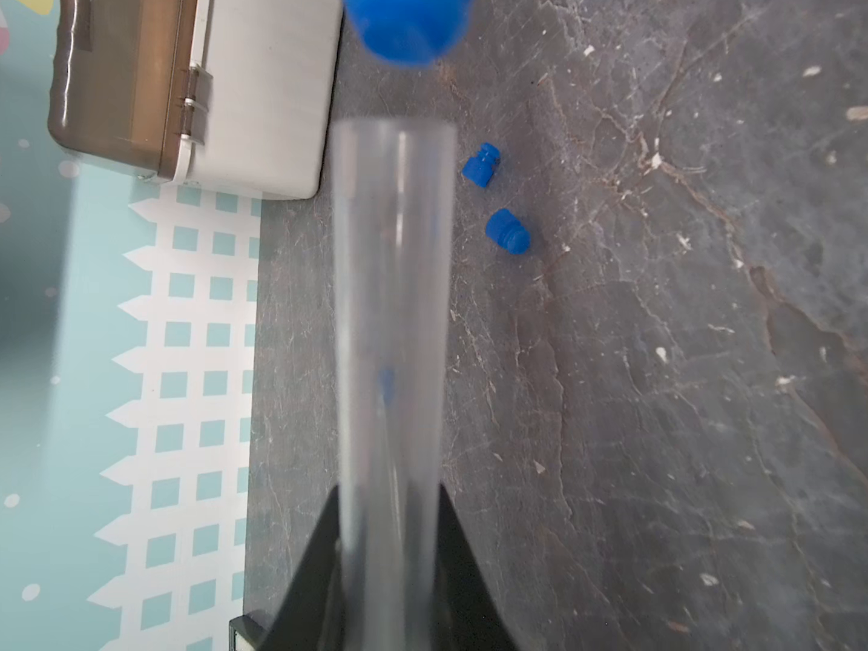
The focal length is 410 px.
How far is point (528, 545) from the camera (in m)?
0.192
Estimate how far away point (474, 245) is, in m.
0.239
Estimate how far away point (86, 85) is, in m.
0.303
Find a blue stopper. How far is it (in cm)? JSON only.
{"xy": [506, 231], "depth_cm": 20.7}
